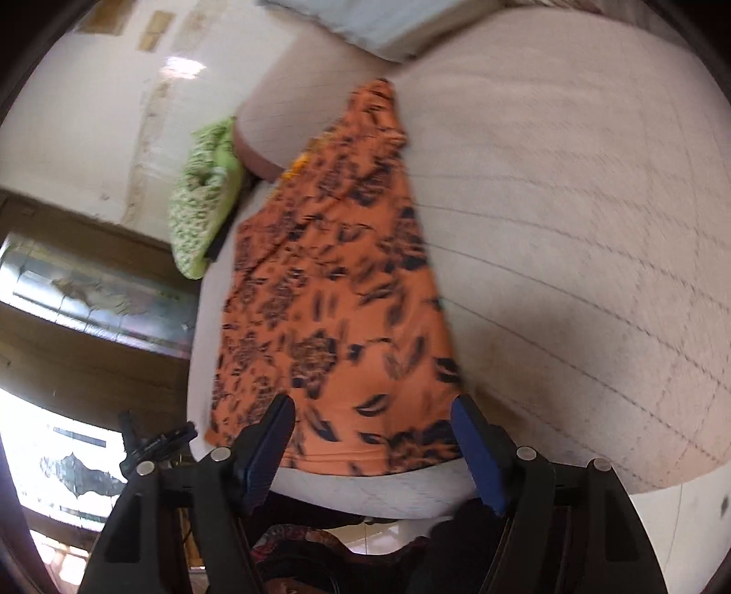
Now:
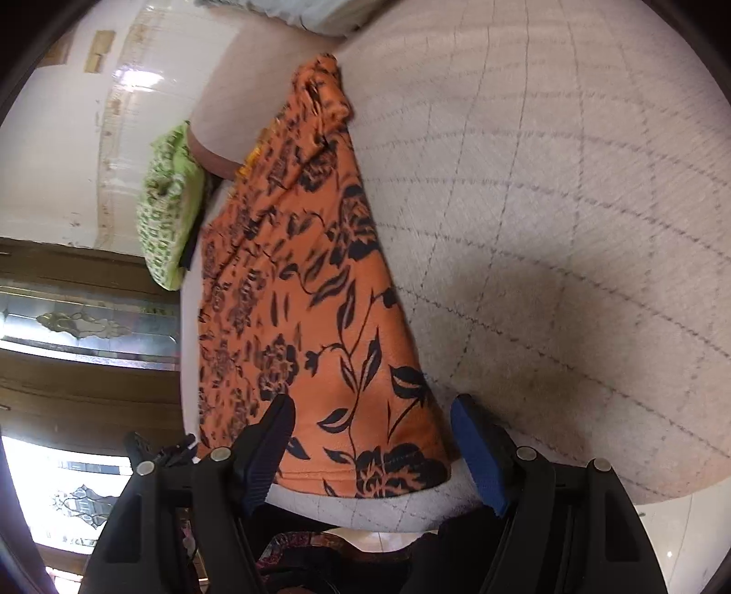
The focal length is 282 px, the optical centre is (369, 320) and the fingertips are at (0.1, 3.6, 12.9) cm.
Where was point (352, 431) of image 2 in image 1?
[388, 415]
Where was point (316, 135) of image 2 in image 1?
[371, 156]
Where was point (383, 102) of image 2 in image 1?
[438, 136]
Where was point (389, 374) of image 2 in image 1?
[432, 365]
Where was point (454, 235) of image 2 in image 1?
[494, 261]
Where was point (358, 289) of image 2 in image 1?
[407, 295]
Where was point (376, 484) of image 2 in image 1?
[409, 458]
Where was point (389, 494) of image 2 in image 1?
[423, 465]
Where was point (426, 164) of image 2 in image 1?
[475, 200]
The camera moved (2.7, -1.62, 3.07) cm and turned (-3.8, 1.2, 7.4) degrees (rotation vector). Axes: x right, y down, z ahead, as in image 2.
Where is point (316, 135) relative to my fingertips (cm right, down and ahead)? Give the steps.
Match in image 1: (371, 156)
Lens distortion: too large to triangulate
Depth by eye ≈ 24.2 cm
Right of the camera ≈ -5.5 cm
Down from the camera ≈ -19.1 cm
Offset = (right, down, depth) − fingertips = (-5.5, -19.1, 24.2) − (0.1, 3.6, 12.9) = (-5.6, -22.7, 11.3) cm
Between the fingers? no
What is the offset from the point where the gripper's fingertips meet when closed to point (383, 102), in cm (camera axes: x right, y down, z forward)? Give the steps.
Match in image 1: (438, 136)
Lens distortion: too large to triangulate
Depth by eye ≈ 18.9 cm
Right of the camera ≈ 1.1 cm
Down from the camera ≈ -18.8 cm
Offset = (right, down, depth) − fingertips = (1.1, -18.8, 18.9) − (0.1, 3.6, 12.9) = (1.0, -22.4, 6.0) cm
Between the fingers? no
